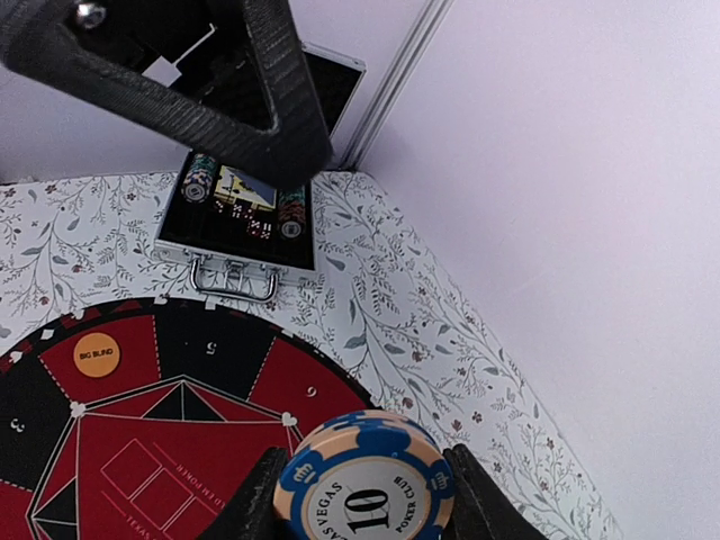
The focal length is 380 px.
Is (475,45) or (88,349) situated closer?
(88,349)

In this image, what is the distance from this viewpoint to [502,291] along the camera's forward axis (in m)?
0.578

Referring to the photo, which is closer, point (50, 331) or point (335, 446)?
point (335, 446)

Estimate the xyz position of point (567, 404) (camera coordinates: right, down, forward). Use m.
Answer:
(0.314, 0.209, 0.501)

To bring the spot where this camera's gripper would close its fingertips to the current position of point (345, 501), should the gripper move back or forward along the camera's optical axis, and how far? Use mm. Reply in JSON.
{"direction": "back", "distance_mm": 26}

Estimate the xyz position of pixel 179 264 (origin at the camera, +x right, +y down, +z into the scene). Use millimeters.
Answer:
(-219, -3, 426)

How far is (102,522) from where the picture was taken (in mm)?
214

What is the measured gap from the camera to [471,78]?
1.854ft

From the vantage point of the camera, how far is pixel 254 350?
397 millimetres

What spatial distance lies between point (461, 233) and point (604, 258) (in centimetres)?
24.6

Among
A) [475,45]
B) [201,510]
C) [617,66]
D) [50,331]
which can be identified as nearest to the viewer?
[201,510]

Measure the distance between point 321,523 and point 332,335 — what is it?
0.394 metres

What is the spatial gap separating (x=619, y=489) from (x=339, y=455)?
61.8 cm

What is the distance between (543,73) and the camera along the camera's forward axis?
0.470 m

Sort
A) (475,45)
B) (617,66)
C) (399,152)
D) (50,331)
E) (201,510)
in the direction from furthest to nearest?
(399,152), (475,45), (617,66), (50,331), (201,510)

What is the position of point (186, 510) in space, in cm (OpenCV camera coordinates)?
(-14.9, 20.6, 25.6)

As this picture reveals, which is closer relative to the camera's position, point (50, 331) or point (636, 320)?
point (50, 331)

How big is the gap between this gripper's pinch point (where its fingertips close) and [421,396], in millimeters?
383

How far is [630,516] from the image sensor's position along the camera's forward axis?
40.6 centimetres

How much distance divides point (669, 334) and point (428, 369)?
0.333 meters

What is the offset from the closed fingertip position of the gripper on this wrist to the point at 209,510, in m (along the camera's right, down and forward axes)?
(-0.132, 0.156, 0.172)

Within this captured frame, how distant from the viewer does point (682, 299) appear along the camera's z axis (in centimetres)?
36.5

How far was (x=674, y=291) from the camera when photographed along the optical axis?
0.373 m

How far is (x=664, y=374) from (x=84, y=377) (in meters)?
0.670

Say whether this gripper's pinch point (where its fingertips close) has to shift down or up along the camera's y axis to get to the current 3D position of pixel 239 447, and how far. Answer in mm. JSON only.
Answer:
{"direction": "down", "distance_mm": 115}

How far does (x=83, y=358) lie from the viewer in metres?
0.294

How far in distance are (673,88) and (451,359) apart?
0.481m
